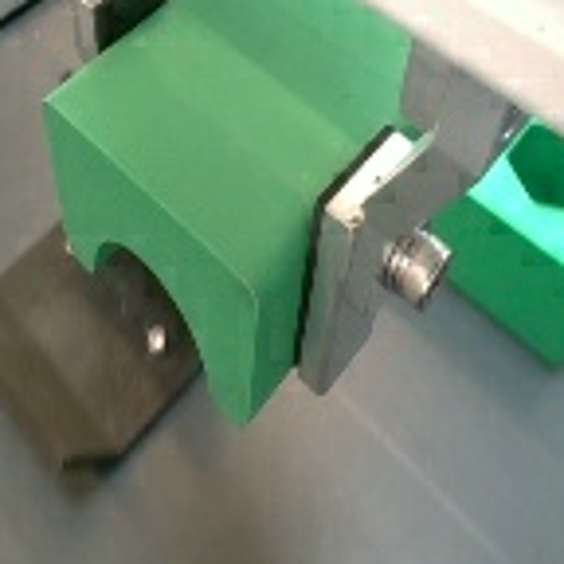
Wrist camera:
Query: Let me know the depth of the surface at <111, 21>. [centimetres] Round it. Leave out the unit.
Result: 14
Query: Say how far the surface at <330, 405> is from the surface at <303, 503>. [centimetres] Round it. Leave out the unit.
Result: 4
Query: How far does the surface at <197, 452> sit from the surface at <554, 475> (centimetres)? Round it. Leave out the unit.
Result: 17
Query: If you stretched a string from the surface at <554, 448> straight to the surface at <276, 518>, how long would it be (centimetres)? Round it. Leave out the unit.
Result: 14
